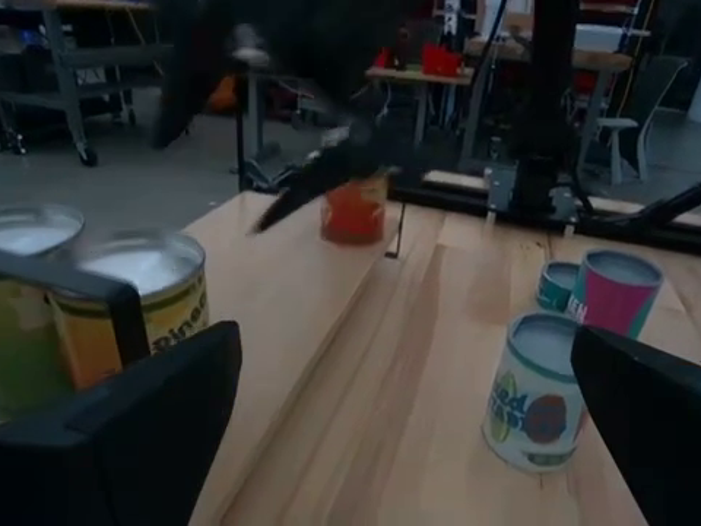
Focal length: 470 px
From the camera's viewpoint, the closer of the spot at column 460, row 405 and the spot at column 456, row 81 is the spot at column 460, row 405.
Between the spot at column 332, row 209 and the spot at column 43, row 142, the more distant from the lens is the spot at column 43, row 142.
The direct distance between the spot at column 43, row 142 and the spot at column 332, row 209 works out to 393cm.
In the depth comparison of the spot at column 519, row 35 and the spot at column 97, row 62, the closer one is the spot at column 519, row 35.
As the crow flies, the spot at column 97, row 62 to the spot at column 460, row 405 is 387cm.
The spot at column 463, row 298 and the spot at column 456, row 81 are 246cm apart.
